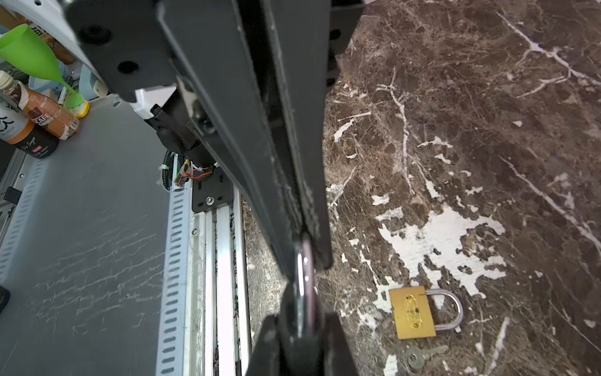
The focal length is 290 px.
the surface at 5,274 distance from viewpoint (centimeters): 54.3
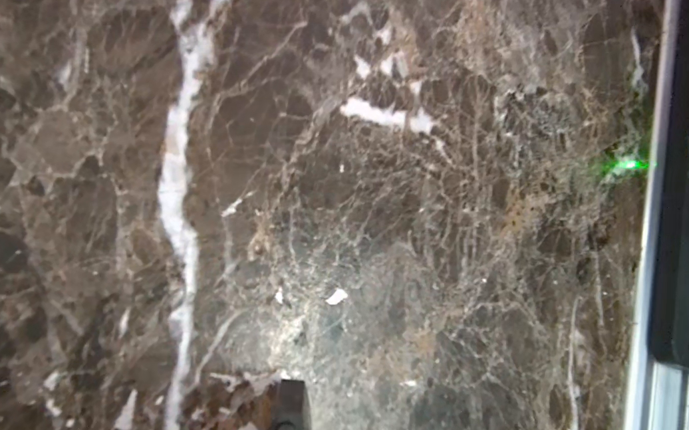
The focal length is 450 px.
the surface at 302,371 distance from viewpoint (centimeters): 13.6
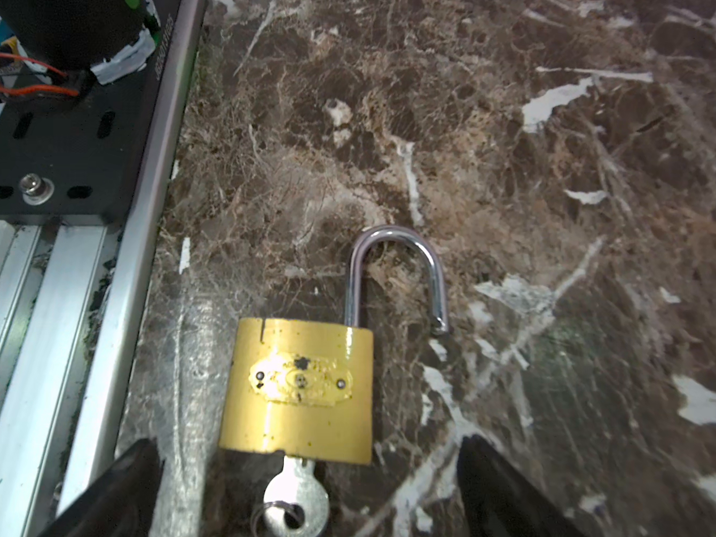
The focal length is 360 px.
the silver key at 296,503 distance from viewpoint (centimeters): 11.0
